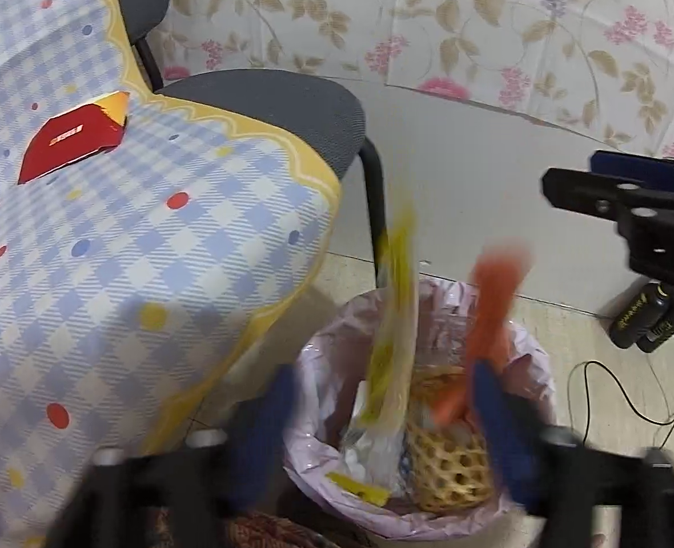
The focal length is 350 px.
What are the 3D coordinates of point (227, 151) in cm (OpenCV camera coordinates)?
(-8.1, -8.8, 23.6)

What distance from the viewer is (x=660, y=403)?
51.4cm

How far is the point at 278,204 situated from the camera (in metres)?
0.214

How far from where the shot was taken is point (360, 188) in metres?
0.641

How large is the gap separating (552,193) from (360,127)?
189 mm

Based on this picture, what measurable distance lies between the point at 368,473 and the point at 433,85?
50.0 centimetres

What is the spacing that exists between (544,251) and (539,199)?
125mm

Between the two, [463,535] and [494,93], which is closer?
[463,535]

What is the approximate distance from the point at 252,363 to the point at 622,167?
63.9cm

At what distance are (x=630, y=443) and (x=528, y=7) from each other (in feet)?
2.686

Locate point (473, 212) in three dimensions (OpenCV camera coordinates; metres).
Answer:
(0.242, -0.113, 0.592)

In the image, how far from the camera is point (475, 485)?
262mm

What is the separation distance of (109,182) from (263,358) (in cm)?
48.2

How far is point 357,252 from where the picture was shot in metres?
0.777

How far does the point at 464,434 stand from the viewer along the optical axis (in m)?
0.294

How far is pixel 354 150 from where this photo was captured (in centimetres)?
26.7

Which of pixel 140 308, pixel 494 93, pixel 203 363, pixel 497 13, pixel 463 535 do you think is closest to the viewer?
pixel 140 308

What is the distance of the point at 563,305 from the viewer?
2.225 feet

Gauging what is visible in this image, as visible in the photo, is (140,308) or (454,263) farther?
(454,263)

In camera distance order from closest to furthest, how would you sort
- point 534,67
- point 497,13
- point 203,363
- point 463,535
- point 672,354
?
point 203,363 → point 463,535 → point 497,13 → point 534,67 → point 672,354

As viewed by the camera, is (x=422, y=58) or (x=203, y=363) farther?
(x=422, y=58)

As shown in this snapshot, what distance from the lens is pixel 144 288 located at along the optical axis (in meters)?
0.168

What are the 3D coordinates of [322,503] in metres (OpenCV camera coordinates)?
(-0.019, 0.198, 0.260)
